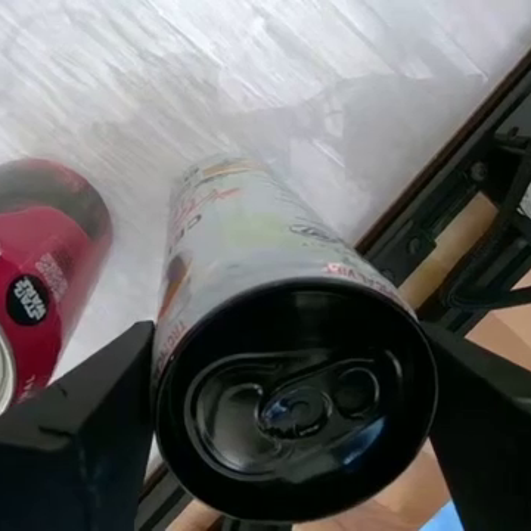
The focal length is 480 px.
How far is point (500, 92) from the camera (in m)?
0.23
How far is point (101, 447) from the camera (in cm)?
5.7
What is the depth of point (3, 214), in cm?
13.5
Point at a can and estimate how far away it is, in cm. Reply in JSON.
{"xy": [297, 369], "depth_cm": 9.0}
